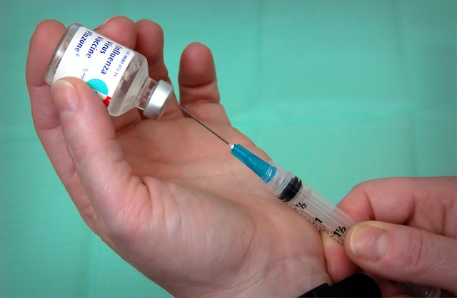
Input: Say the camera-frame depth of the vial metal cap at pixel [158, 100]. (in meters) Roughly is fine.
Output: 0.22
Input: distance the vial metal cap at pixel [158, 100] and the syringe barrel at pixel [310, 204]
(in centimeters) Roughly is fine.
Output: 7
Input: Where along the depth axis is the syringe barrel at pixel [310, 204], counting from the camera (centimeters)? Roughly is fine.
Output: 24
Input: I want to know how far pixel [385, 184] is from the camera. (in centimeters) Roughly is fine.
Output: 26
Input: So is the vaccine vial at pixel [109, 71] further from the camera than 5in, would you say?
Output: Yes
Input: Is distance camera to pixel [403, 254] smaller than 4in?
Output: No
